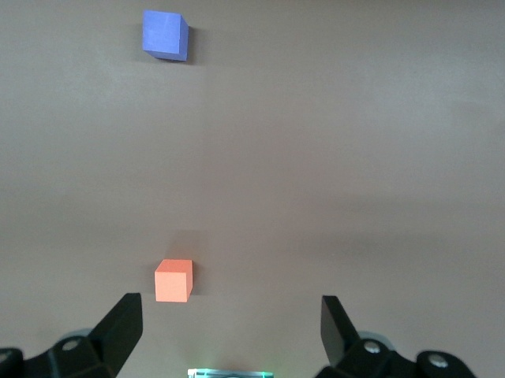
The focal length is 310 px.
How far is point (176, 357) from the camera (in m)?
0.69
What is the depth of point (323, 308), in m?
0.15
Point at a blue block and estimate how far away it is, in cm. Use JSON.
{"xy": [166, 29], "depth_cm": 47.7}
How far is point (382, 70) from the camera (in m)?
0.56
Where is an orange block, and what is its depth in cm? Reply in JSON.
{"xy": [174, 273], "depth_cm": 58.0}
